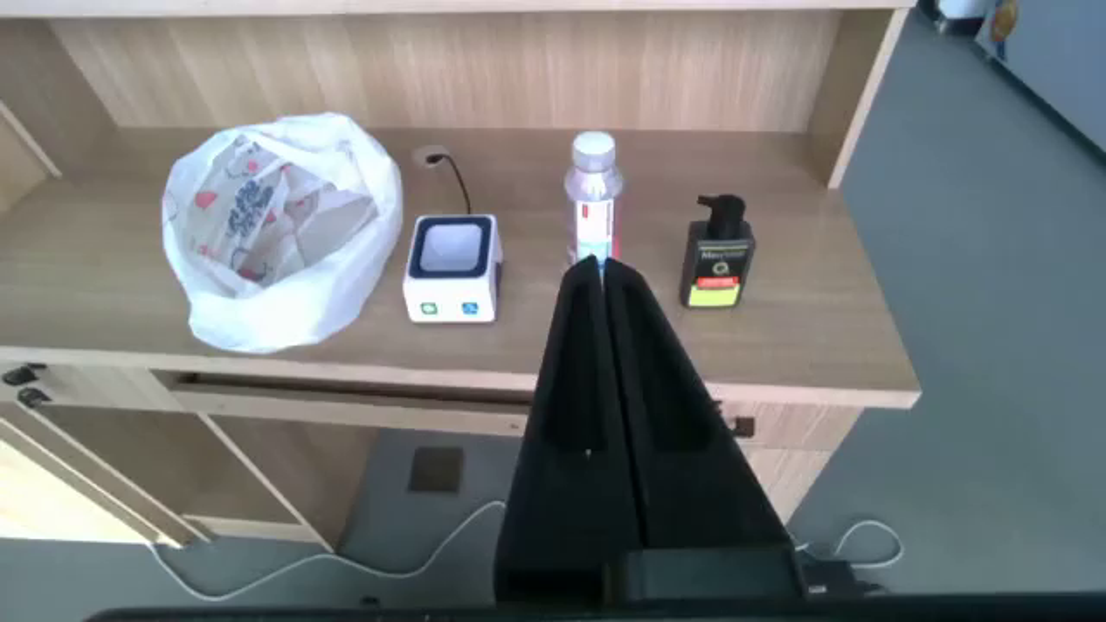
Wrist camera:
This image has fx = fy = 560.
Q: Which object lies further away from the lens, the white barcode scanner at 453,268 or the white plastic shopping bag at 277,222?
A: the white plastic shopping bag
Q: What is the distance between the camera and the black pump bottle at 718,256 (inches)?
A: 22.7 in
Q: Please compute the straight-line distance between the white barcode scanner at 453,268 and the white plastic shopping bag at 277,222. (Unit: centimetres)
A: 28.4 cm
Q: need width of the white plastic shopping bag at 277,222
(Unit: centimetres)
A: 24.9 cm
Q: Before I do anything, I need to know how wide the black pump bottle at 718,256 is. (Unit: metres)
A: 0.067 m
